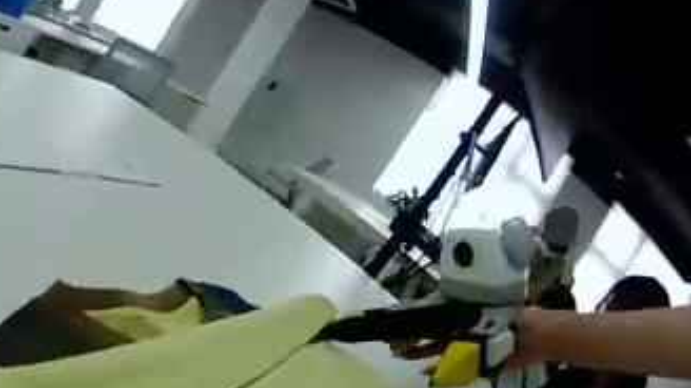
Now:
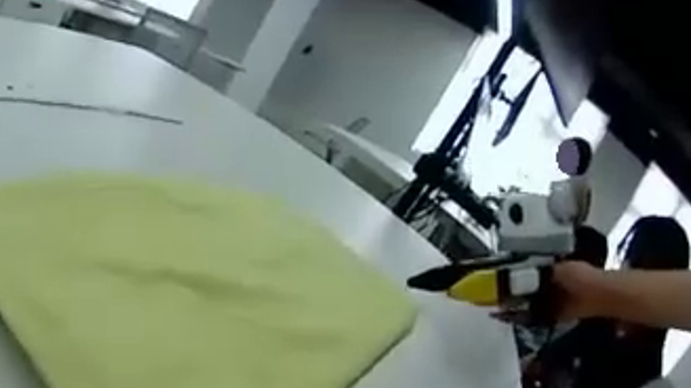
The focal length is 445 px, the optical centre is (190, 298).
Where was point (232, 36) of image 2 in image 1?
[199, 70]
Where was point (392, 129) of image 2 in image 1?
[356, 170]
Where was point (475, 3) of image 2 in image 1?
[444, 44]
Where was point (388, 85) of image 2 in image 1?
[352, 125]
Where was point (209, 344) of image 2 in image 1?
out of view
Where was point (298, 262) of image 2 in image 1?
out of view
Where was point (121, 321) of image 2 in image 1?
out of view
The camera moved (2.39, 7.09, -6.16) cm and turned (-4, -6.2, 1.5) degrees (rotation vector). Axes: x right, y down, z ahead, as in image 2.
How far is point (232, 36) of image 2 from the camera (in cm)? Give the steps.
In image 1: (199, 70)
Lens distortion: too large to triangulate
Depth by eye ≈ 406.0 cm
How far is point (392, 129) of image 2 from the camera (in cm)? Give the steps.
In image 1: (356, 170)
Lens distortion: too large to triangulate
Depth by eye ≈ 444.8 cm
